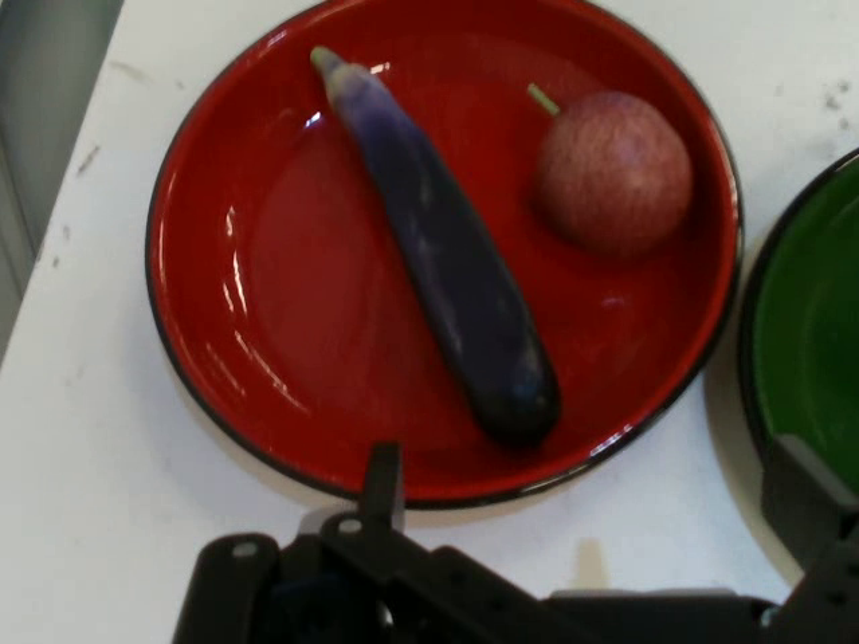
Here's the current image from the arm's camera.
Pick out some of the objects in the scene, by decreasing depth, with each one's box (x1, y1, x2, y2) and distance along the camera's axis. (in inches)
1. red plate: [146, 0, 740, 507]; 14.3 in
2. green plate: [740, 150, 859, 492]; 12.7 in
3. purple eggplant: [311, 47, 561, 445]; 12.2 in
4. round pink fruit: [537, 91, 693, 258]; 12.1 in

